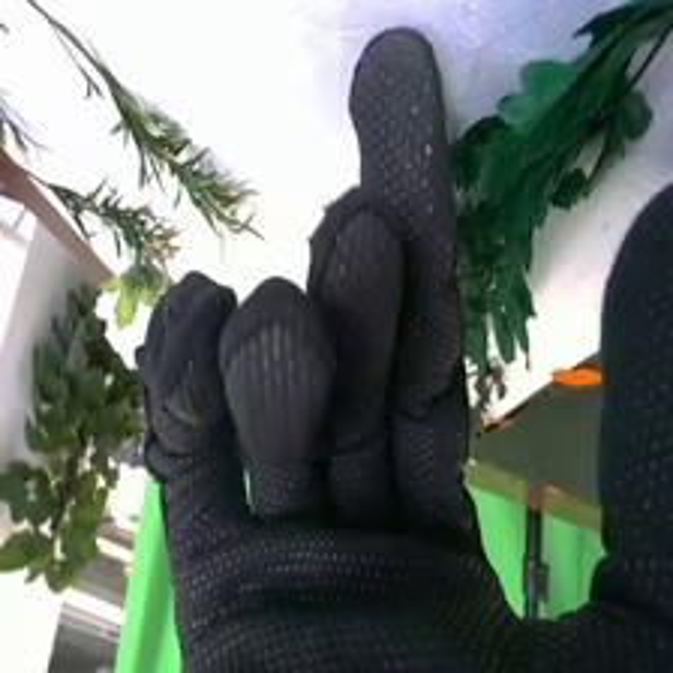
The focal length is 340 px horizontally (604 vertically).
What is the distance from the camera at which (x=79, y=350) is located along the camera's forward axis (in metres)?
2.466

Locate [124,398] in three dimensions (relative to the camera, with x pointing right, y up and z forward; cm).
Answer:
(-168.2, -28.1, 263.6)

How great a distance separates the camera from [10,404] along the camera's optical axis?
2.306 metres

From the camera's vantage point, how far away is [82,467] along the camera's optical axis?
2.621 metres

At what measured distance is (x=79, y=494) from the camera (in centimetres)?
257.7

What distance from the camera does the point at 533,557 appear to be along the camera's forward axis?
50.0 centimetres

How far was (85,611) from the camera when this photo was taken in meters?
3.714

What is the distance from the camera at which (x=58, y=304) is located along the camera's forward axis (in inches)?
101.26

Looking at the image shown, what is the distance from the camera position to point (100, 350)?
102.86 inches

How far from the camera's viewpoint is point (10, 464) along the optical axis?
2.339 meters
